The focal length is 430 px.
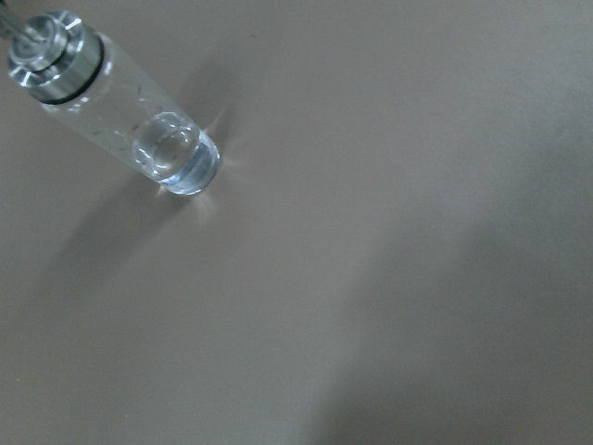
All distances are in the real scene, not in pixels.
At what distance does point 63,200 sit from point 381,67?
0.322 meters

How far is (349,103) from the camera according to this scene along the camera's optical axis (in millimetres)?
367

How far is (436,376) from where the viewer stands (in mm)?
296

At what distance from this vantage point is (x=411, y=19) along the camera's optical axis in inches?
14.68

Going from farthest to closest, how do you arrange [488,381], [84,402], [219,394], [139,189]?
[139,189]
[84,402]
[219,394]
[488,381]

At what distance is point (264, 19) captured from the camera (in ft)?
1.351

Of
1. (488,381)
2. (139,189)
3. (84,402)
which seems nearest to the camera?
(488,381)

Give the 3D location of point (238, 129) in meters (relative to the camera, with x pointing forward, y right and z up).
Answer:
(0.387, -0.053, 0.083)

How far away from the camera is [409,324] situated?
309mm

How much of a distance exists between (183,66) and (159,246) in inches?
7.09

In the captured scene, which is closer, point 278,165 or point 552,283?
point 552,283

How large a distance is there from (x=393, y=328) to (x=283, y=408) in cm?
10.0

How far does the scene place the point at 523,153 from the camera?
32.1 cm

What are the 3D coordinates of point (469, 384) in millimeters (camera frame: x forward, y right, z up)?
(290, 116, -111)

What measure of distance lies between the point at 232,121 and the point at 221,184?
6.0cm

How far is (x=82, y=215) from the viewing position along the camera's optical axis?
1.326ft

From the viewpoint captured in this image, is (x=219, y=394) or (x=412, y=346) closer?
(x=412, y=346)

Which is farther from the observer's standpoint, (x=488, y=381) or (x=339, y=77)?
(x=339, y=77)

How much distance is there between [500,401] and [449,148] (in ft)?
0.605

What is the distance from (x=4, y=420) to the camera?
368mm

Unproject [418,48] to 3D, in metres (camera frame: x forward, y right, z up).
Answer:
(0.364, 0.103, 0.147)

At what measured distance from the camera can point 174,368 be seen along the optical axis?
13.51 inches

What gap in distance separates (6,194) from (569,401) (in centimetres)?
51.7
